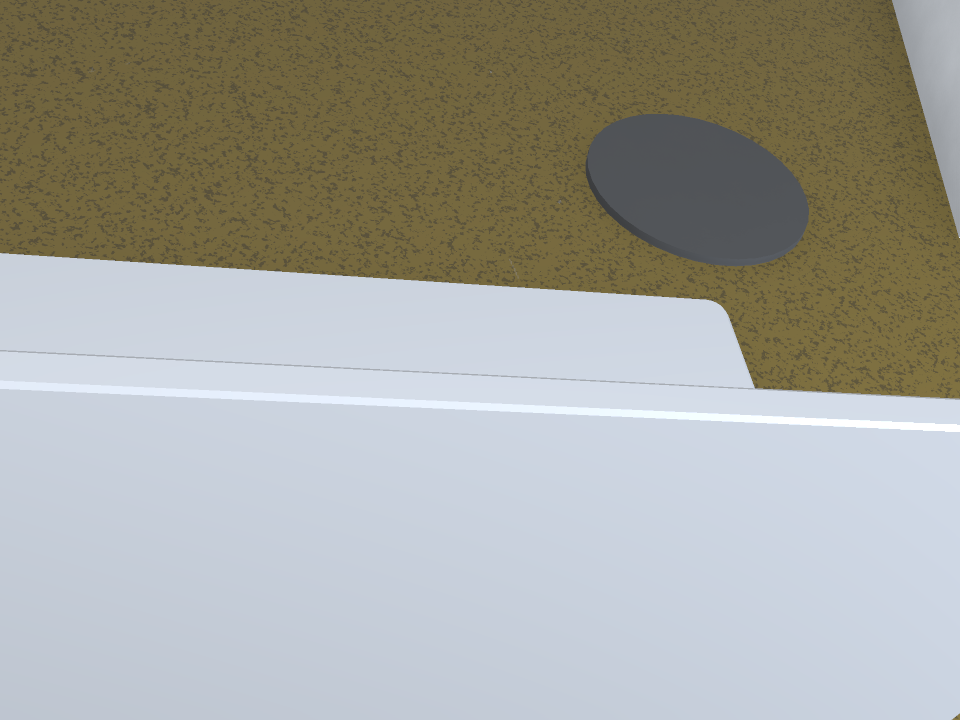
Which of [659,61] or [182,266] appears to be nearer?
[182,266]

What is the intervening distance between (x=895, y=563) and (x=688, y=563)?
0.05 metres

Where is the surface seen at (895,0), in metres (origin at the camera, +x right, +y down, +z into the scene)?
(0.233, -0.202, 0.848)

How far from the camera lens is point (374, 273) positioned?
0.59m

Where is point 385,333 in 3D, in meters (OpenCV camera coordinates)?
(-0.035, -0.010, 0.552)

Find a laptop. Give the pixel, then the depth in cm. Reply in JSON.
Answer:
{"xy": [450, 509], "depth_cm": 30.4}

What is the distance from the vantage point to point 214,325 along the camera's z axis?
537 millimetres

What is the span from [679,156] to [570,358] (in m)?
0.17

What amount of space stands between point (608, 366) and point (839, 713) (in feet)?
0.59

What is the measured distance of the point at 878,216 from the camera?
69.6cm

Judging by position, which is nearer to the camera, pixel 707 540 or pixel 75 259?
pixel 707 540

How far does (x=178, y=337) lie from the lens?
529 millimetres

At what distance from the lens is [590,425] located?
28.3 cm

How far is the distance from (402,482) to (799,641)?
0.14 m

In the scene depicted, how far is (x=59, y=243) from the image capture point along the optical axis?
0.57 meters

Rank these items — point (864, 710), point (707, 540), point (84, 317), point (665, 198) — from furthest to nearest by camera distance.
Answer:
point (665, 198)
point (84, 317)
point (864, 710)
point (707, 540)

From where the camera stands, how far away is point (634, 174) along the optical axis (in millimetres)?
672

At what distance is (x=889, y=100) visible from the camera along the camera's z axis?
77.4 cm
